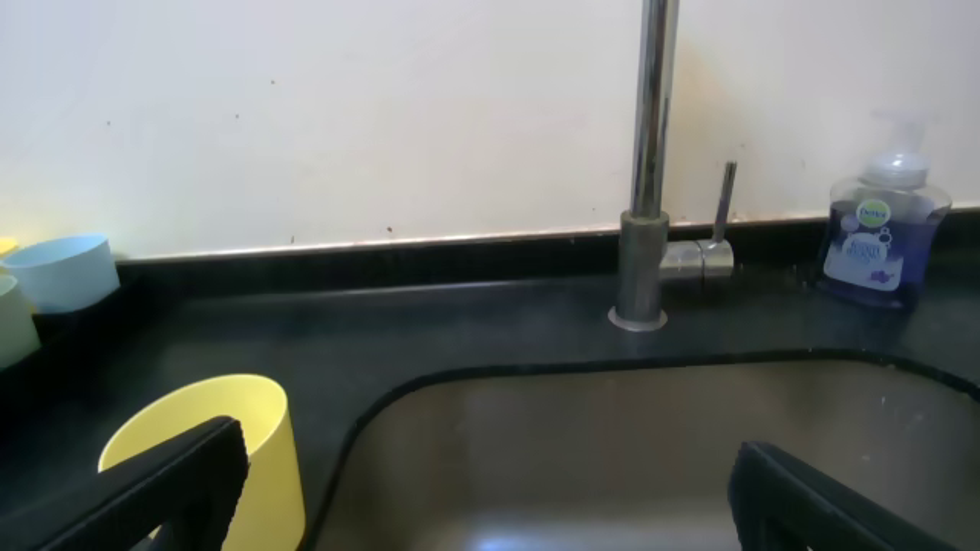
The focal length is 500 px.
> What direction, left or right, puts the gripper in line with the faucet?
Right.
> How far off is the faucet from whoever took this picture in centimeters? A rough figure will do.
39 centimeters.
